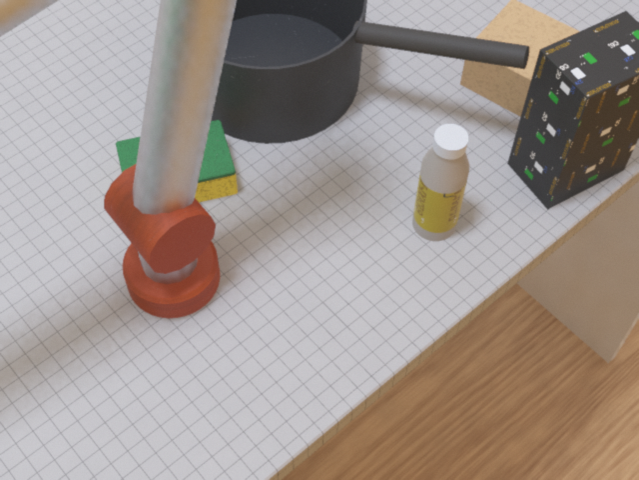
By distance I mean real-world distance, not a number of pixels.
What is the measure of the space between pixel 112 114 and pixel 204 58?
1.223 ft

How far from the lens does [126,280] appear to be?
861mm

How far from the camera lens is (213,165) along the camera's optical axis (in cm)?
92.6

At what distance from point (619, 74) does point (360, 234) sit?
0.283 metres

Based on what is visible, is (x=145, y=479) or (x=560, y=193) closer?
(x=145, y=479)

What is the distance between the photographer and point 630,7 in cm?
111.1

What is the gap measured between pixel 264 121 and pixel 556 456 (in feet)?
3.187

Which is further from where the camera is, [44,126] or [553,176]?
[44,126]

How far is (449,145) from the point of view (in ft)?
2.694

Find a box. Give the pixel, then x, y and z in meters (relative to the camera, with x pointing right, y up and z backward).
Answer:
(580, 111), at (0.230, 0.113, -0.827)

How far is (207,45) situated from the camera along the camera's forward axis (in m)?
0.659

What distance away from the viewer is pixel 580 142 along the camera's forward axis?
0.868 m

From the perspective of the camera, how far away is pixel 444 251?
3.017 feet

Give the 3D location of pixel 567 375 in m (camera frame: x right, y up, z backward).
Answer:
(0.457, -0.249, -1.733)

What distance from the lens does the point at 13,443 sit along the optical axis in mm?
807

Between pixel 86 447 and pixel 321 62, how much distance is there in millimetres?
416

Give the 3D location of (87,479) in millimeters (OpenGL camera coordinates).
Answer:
(-195, -201, -790)

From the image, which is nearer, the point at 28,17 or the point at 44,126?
the point at 28,17
